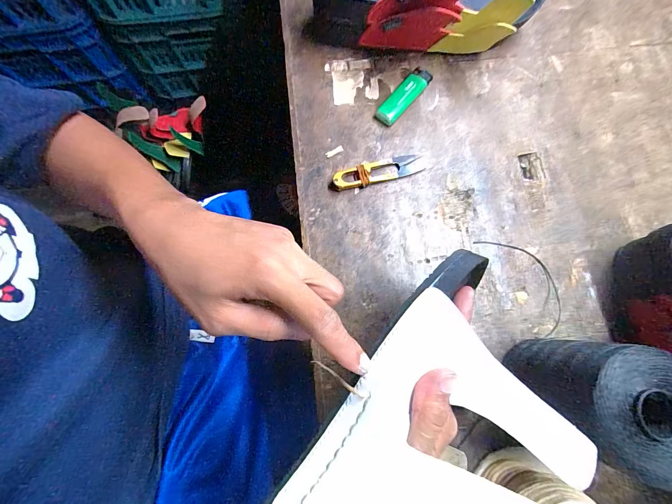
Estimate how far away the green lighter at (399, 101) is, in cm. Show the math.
Endpoints: (427, 70), (379, 122)
True size: about 7.9 cm
Apparent size = sqrt((427 - 379)^2 + (122 - 70)^2) = 71 px
Focal length: about 300 px
Distance from the camera = focal length * true size / apparent size = 300 * 7.9 / 71 = 33.4 cm
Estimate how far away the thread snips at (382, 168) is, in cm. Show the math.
Endpoints: (330, 183), (426, 159)
True size: about 10.5 cm
Apparent size = sqrt((426 - 330)^2 + (183 - 159)^2) = 99 px
Distance from the camera = focal length * true size / apparent size = 300 * 10.5 / 99 = 31.8 cm
